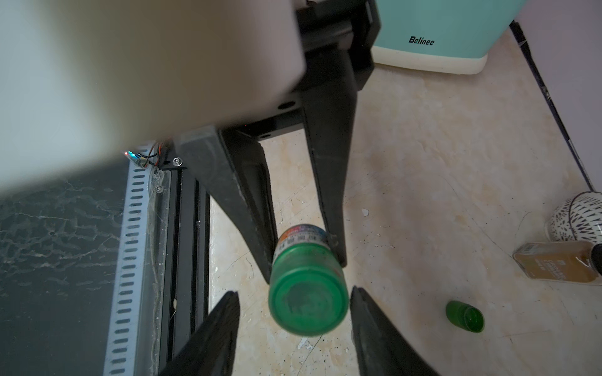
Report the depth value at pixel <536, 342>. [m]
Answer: 0.318
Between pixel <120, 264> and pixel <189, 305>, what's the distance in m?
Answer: 0.120
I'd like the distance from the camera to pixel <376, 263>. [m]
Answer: 0.338
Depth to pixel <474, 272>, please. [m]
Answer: 0.342
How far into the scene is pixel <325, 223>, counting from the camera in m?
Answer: 0.095
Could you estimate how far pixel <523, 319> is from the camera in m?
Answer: 0.327
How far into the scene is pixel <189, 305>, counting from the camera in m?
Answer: 0.307
